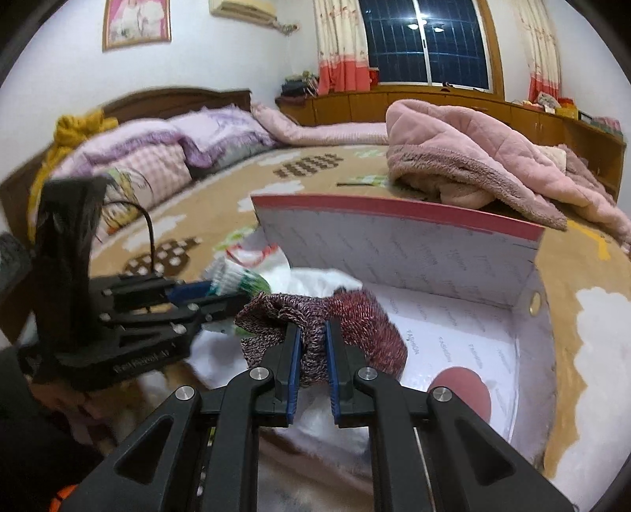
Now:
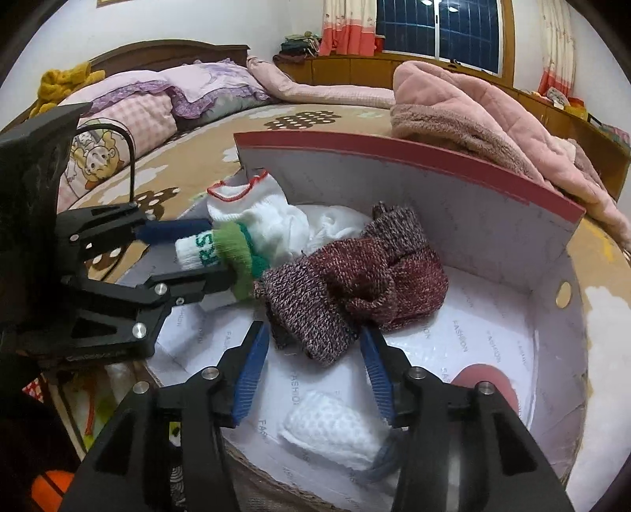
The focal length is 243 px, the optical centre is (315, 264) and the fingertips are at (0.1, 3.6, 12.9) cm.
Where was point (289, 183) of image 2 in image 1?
[302, 239]
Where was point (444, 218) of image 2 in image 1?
[425, 255]
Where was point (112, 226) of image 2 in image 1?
[141, 287]
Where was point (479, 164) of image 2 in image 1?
[445, 210]
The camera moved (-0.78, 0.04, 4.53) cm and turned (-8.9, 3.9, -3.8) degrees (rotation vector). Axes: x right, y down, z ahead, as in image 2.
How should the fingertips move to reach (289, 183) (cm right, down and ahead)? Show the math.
In image 1: (302, 239)
Lens distortion: too large to triangulate
Estimated depth ≈ 20.1 cm
Right of the camera ≈ -2.3 cm
Down from the camera ≈ -7.0 cm
From the fingertips = (right, down, depth) − fingertips = (-2.3, -7.0, 20.1) − (0.1, 3.6, 12.9) = (-2.4, -10.6, 7.2) cm
Between the fingers? no
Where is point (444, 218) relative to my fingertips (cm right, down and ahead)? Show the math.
In image 1: (425, 255)
Lens distortion: too large to triangulate
Estimated depth ≈ 15.0 cm
Right of the camera ≈ 9.0 cm
Down from the camera ≈ -3.2 cm
From the fingertips = (right, down, depth) − fingertips = (9.0, -3.2, 15.0) − (0.1, 3.6, 12.9) = (8.9, -6.8, 2.1) cm
Between the fingers? no
